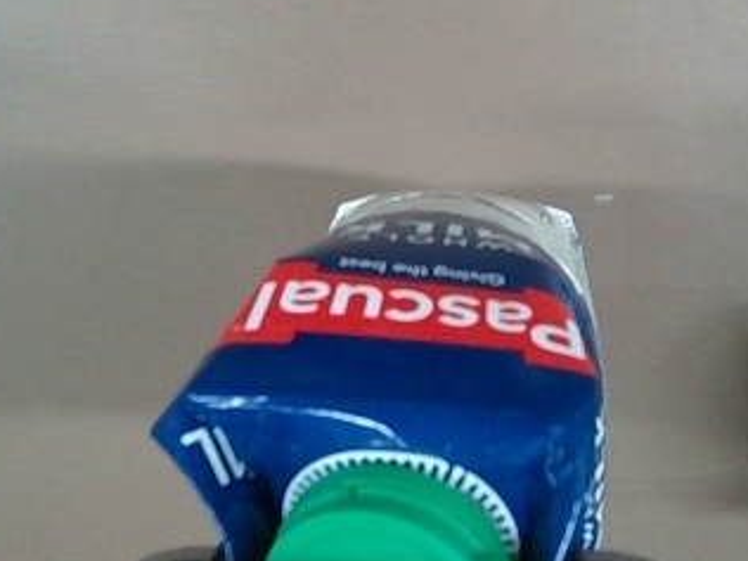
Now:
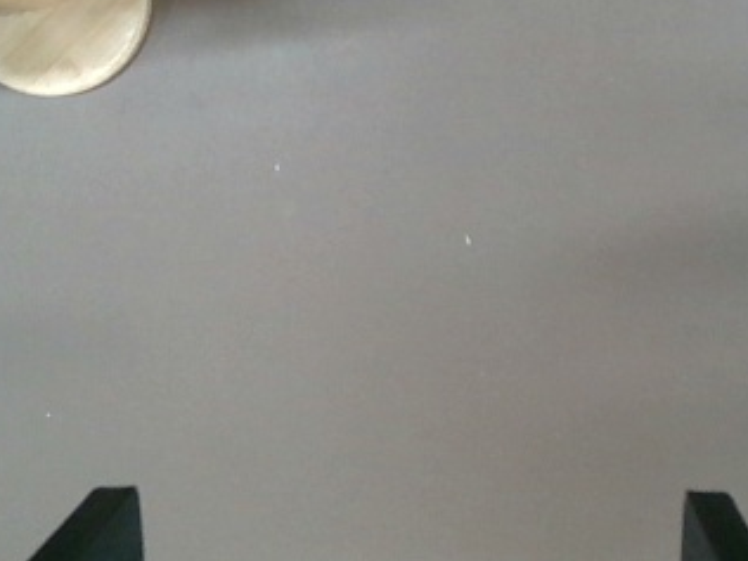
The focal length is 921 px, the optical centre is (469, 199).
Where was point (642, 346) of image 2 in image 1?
[5, 509]
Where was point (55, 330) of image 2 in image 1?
out of view
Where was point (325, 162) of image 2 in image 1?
out of view
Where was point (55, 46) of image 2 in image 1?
out of view
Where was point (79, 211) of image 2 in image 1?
out of view
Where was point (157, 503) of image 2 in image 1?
out of view
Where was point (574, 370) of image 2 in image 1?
out of view
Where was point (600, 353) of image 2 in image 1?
out of view
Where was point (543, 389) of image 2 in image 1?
out of view
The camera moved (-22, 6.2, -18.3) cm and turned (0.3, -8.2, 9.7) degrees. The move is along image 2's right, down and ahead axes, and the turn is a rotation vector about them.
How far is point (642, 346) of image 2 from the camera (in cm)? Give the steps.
In image 1: (5, 509)
Lens distortion: small
Corrected for the turn = (5, 509) rotated by (-0.3, 8.2, -9.7) degrees = (214, 557)
Disparity in x = 214 - 642 = -428 px
Pixels from centre = 214 - 469 = -255 px
Depth = (focal length * move right - pixels from centre * move ahead) / disparity = (921 * (-22) - (-255) * (-18.3)) / (-428) = (-20262 - 4666.5) / (-428) = -24928.5 / (-428) = 58.2 cm
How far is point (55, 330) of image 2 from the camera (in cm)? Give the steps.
In image 1: out of view, so can't triangulate
Depth by eye ~ 59.1 cm
